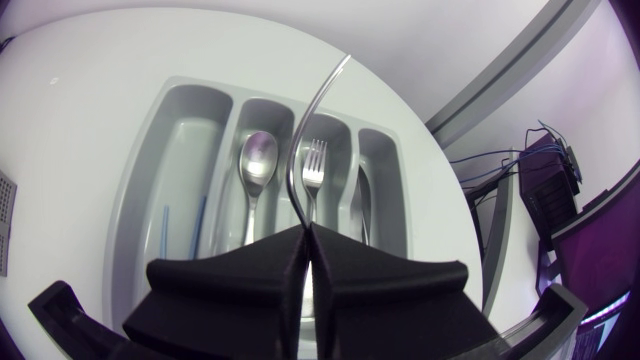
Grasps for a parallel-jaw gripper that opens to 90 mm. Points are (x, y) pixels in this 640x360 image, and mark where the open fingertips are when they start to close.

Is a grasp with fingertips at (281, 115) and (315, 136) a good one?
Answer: No

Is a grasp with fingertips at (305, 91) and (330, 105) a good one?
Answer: Yes

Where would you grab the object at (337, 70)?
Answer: [[309, 93], [327, 103]]

